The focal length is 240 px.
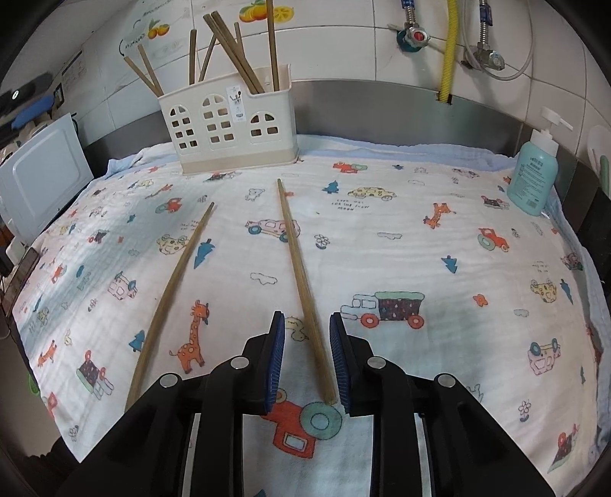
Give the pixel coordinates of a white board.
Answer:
[42,180]

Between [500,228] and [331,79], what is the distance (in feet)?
1.106

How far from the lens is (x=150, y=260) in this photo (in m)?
0.197

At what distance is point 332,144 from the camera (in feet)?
1.150

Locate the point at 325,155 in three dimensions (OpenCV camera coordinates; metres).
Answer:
(0.030, -0.155, 0.325)

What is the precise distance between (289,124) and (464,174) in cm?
26.6

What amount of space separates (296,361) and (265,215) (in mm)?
147

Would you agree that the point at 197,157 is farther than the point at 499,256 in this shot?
Yes

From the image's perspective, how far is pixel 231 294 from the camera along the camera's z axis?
165mm

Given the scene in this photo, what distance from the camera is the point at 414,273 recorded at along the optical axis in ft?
0.536

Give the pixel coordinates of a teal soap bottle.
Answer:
(535,180)

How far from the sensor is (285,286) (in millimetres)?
167

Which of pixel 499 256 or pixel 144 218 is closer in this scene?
pixel 499 256

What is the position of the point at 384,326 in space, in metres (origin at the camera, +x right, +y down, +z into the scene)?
(0.050, 0.041, 0.137)

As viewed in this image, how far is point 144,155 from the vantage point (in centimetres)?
41.5

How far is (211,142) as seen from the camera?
286 millimetres

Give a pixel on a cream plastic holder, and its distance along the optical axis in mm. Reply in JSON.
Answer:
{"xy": [229, 126], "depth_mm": 268}

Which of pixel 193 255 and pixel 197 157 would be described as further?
pixel 197 157

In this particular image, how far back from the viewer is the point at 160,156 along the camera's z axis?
1.352 feet

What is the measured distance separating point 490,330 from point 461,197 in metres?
0.177

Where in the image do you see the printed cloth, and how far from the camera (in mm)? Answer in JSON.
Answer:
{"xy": [420, 249], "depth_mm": 180}
